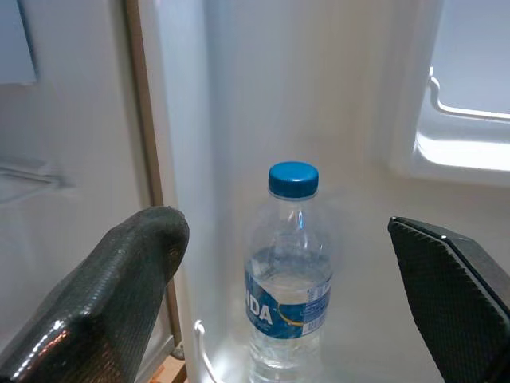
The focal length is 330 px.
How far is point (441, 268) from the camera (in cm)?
7.6
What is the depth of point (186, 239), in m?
0.098
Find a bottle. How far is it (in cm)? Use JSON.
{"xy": [288, 261], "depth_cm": 20.8}
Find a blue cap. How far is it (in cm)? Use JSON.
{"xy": [292, 179], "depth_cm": 18.3}
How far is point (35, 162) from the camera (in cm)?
34.1
